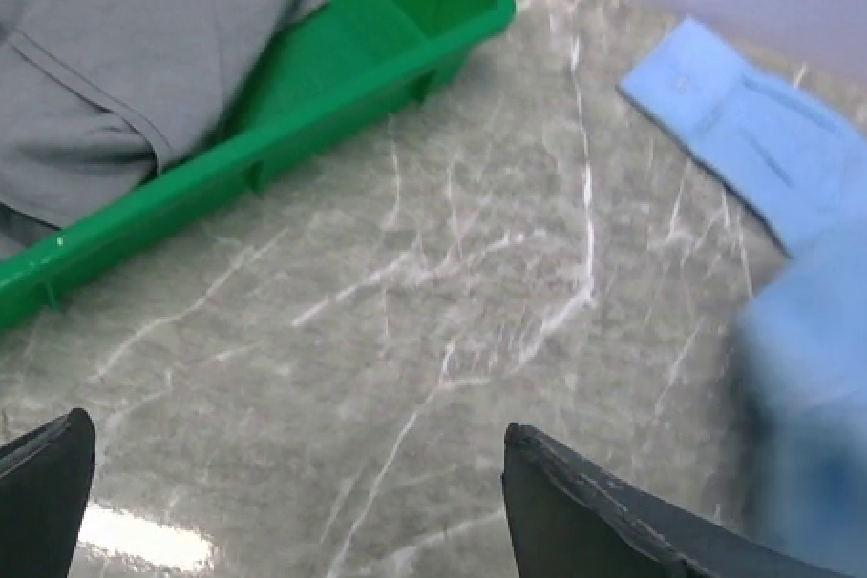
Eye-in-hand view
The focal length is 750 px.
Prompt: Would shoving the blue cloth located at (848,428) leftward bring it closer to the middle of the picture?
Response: yes

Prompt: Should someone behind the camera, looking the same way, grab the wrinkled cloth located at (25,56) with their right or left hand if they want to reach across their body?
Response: right

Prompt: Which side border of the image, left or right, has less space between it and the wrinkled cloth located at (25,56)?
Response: left

